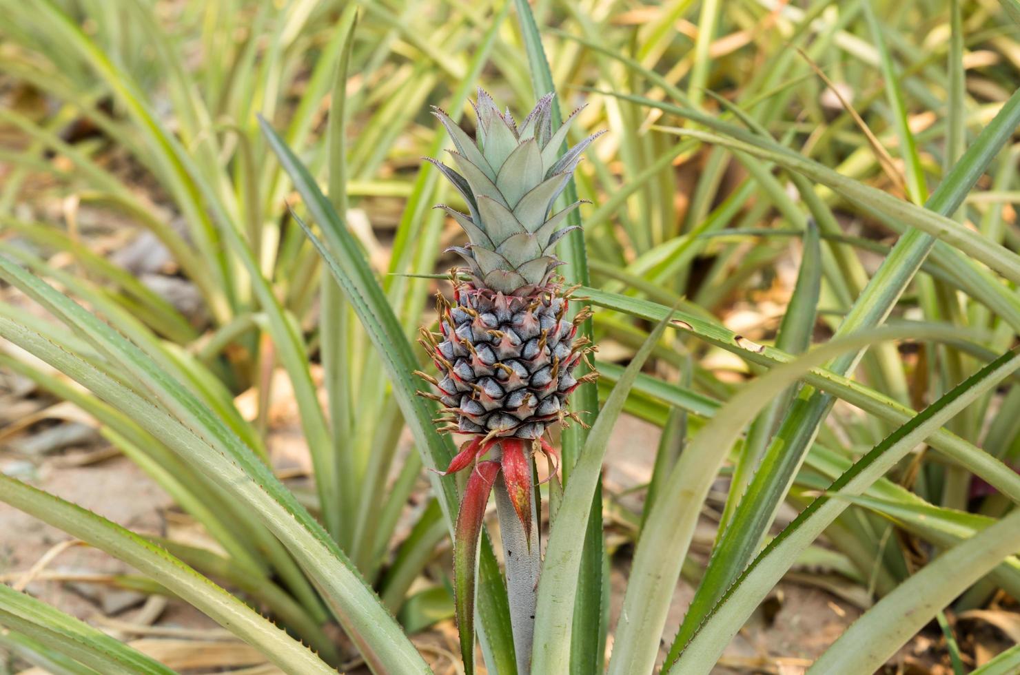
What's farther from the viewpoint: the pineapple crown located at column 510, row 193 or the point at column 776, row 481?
The point at column 776, row 481

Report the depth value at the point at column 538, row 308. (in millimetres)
846 mm

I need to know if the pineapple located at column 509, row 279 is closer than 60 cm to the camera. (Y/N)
N

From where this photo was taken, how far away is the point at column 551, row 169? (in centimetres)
85.6 cm

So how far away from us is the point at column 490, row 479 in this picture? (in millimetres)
869 mm

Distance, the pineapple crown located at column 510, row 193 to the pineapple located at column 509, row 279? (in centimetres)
6.0 cm

